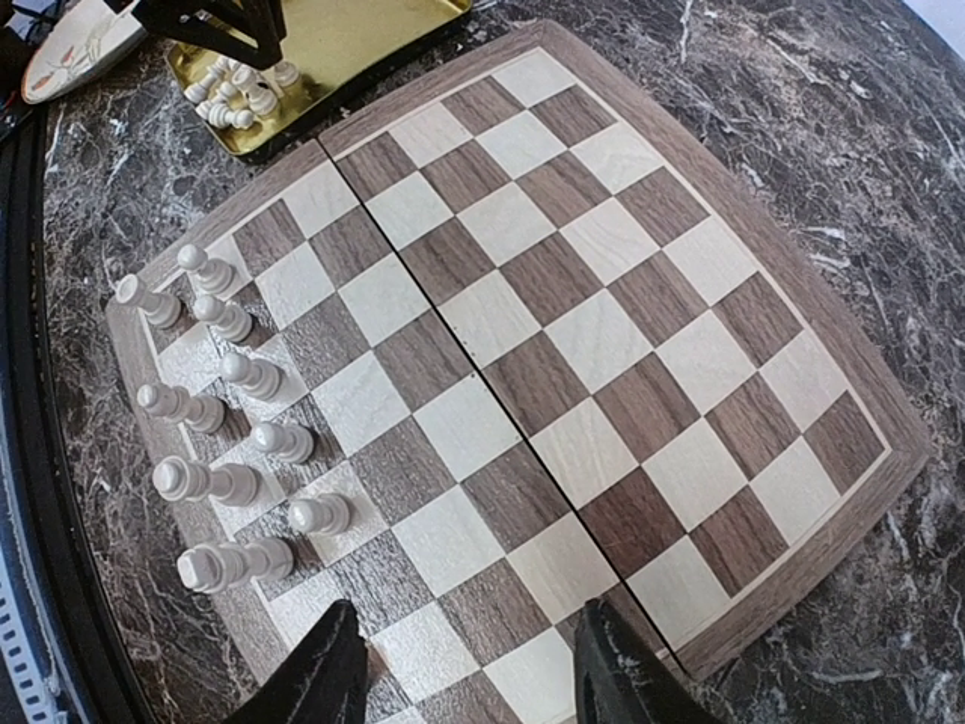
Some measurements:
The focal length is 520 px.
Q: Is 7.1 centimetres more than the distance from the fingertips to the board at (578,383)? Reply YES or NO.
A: NO
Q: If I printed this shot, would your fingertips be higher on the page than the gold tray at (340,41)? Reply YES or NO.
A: NO
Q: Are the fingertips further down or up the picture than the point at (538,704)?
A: up
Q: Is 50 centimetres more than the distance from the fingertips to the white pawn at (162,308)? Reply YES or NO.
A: YES
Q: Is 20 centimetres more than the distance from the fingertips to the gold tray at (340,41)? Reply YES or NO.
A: NO
